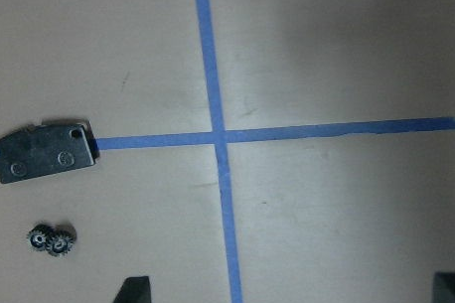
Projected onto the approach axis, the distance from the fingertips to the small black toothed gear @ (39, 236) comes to 9 in.
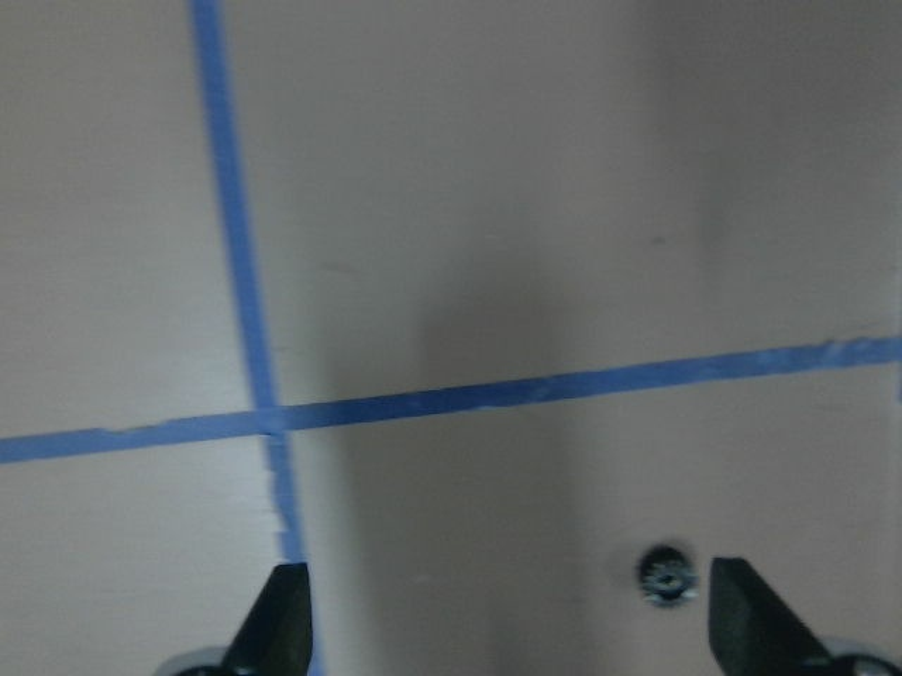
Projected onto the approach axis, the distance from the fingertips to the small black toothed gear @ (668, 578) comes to 4 in.
